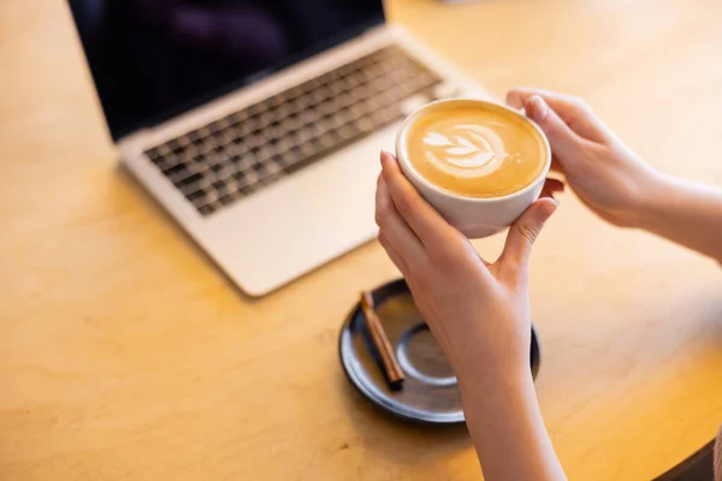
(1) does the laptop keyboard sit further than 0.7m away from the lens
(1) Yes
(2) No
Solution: (1) Yes
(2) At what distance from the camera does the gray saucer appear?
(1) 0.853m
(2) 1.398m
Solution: (1) 0.853m
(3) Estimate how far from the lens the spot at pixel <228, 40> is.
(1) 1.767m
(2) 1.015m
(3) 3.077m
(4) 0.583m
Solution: (2) 1.015m
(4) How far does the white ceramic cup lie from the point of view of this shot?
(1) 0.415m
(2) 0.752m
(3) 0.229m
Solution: (2) 0.752m
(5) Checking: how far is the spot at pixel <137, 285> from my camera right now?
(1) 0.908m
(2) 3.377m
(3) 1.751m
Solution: (1) 0.908m
